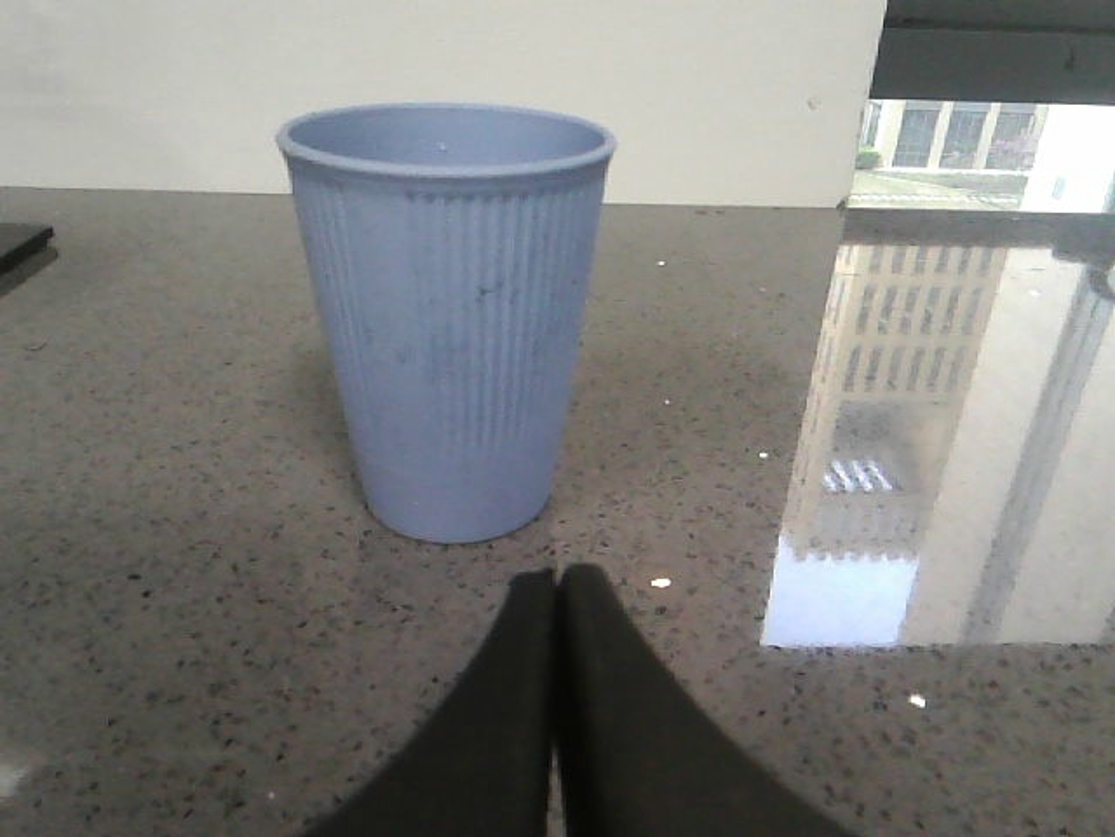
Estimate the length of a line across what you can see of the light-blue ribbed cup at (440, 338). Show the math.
Actual size ≈ 12.5 cm
Edge pixels: (435, 541), (447, 105)
Size in the image = √((447 − 435)² + (541 − 105)²) = 436 px
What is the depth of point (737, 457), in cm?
28.7
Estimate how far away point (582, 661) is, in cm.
8.8
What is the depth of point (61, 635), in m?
0.203
